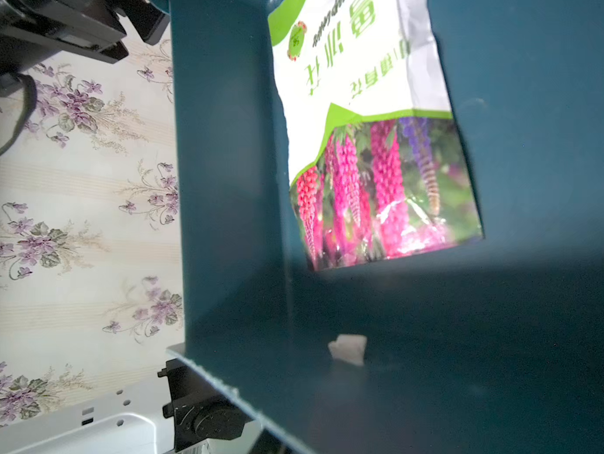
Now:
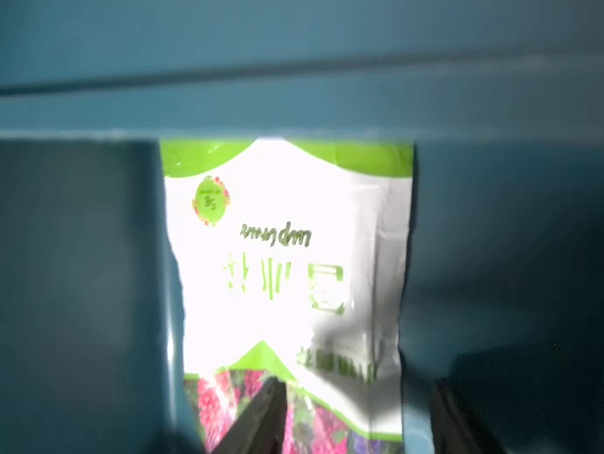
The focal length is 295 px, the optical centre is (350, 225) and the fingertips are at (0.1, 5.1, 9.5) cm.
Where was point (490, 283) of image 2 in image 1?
out of view
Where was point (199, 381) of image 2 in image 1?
[297, 182]
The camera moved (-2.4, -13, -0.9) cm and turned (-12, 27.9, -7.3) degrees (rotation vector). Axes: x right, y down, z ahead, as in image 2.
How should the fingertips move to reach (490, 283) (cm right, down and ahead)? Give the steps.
Match in image 1: out of view, so can't triangulate
Depth ≈ 9.1 cm
Right of the camera = (x - centre x) · depth / focal length = (490 - 350) · 9.1 / 295 = 4.3 cm
Down from the camera = (y - centre y) · depth / focal length = (283 - 225) · 9.1 / 295 = 1.8 cm
Offset = (right, down, depth) - fingertips = (4.3, 1.8, 9.1) - (0.1, 5.1, 9.5) = (4.2, -3.3, -0.4) cm
Between the fingers? no
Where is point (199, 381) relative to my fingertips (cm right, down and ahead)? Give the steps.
Match in image 1: (297, 182)
Lens distortion: small
With the camera's turn undone = (297, 182) rotated by (12, -27.9, 7.3) degrees = (122, 75)
Shift in y = 75 - 381 = -306 px
Pixels from centre = 75 - 225 = -150 px
Depth = (focal length · move down - pixels from centre · move ahead) / shift = (295 · (-13) - (-150) · (-0.9)) / (-306) = (-3835 - 135) / (-306) = -3970 / (-306) = 13.0 cm
Right of the camera ≈ -6.7 cm
Down from the camera ≈ 6.4 cm
Offset = (right, down, depth) - fingertips = (-6.7, 6.4, 13.0) - (0.1, 5.1, 9.5) = (-6.8, 1.3, 3.5) cm
Between the fingers? no
